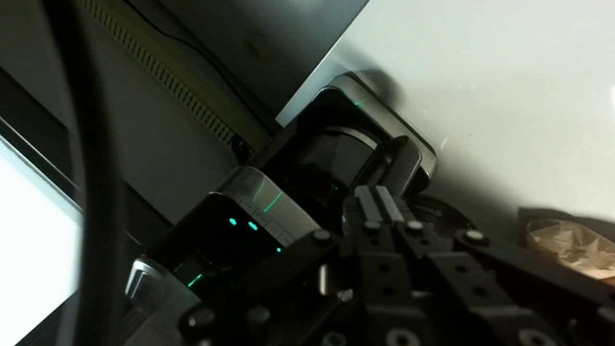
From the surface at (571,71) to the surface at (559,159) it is 11.0 centimetres.
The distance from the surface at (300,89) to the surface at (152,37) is 39.6 centimetres.
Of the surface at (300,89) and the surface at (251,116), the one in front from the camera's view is the surface at (300,89).
